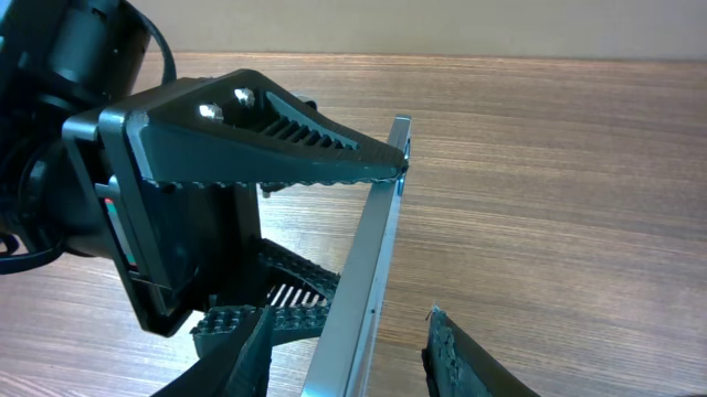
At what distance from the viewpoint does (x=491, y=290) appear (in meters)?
0.372

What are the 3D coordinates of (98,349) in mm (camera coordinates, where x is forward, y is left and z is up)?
(414, 293, -177)

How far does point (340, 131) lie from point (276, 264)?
3.43 inches

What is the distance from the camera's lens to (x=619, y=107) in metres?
0.433

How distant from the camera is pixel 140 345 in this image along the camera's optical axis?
0.407 metres

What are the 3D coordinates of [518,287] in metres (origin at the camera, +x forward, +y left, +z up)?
(0.369, -0.174, -0.093)

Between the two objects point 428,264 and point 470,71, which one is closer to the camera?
point 428,264

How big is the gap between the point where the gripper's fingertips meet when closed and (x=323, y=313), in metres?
0.065

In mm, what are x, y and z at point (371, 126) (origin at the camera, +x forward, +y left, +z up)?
(480, -29, 95)

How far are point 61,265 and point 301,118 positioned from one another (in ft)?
1.668

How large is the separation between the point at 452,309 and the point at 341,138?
30.0cm

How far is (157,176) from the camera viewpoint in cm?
11.0

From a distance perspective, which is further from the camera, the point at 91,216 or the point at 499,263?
the point at 499,263

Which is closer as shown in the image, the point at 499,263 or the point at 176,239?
the point at 176,239

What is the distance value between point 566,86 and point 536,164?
0.125 metres

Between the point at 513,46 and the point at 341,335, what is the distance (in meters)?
0.511

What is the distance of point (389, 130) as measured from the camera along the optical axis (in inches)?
18.61

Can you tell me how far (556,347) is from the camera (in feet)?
1.120

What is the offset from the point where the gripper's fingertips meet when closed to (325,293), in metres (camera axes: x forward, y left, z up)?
(0.073, 0.011, -0.010)

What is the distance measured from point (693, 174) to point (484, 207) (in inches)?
8.82

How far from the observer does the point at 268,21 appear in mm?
512

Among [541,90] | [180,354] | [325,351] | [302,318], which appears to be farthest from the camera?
[541,90]

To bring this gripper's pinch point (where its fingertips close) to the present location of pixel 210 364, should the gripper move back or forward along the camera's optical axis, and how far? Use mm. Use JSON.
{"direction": "back", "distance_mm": 31}

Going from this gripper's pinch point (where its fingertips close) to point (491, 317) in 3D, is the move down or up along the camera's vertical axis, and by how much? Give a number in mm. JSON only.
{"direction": "down", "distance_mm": 87}

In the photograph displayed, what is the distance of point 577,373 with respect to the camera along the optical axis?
1.084 feet

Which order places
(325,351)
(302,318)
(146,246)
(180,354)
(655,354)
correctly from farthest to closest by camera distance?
(180,354) → (655,354) → (302,318) → (146,246) → (325,351)

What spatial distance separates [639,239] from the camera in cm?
36.9
